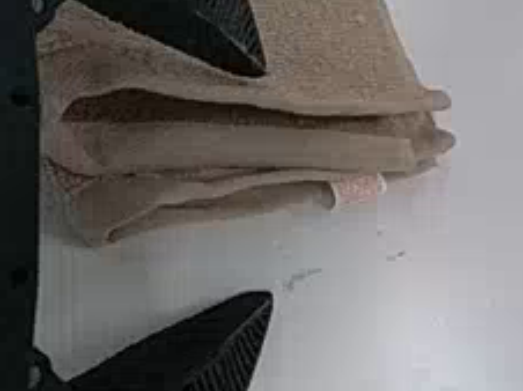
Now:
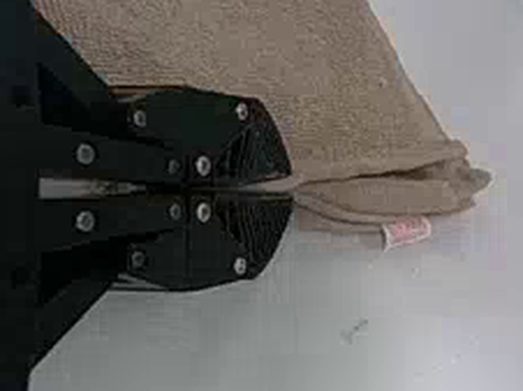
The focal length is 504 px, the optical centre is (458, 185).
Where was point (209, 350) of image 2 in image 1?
[128, 287]
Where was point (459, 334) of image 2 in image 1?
[410, 291]
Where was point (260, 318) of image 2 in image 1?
[190, 257]
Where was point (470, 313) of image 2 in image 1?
[425, 270]
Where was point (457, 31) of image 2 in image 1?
out of view
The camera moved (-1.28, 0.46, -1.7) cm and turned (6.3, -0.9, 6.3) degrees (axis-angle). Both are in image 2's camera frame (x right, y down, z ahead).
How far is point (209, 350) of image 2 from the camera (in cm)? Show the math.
Match in image 1: (128, 287)
Lens distortion: small
With the camera's turn undone = (128, 287) rotated by (-6.3, 0.9, -6.3) degrees = (145, 381)
Shift in x = 145 - 209 = -64 px
Pixels from centre = 145 - 458 = -313 px
Depth = (focal length * move right - pixels from centre * move ahead) / shift = (504 * (-1.28) - (-313) * (-1.7)) / (-64) = (-645.12 - 532.1) / (-64) = -1177.22 / (-64) = 18.4 cm
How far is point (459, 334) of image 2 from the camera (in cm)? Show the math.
Match in image 1: (410, 291)
Lens distortion: small
With the camera's turn undone = (410, 291) rotated by (-6.3, 0.9, -6.3) degrees = (432, 355)
Shift in x = 432 - 459 = -27 px
Pixels from centre = 432 - 458 = -26 px
Depth = (focal length * move right - pixels from centre * move ahead) / shift = (504 * (-1.28) - (-26) * (-1.7)) / (-27) = (-645.12 - 44.2) / (-27) = -689.32 / (-27) = 25.5 cm
